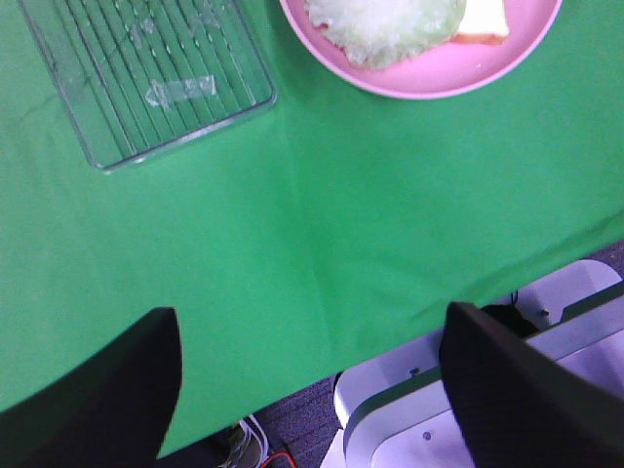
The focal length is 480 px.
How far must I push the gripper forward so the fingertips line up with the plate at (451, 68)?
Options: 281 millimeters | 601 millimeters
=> 281 millimeters
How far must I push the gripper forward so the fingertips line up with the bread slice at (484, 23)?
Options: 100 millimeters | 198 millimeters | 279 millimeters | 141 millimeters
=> 279 millimeters
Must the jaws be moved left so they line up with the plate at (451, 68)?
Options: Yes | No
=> No
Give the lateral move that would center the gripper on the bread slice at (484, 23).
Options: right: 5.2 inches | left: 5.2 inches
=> right: 5.2 inches
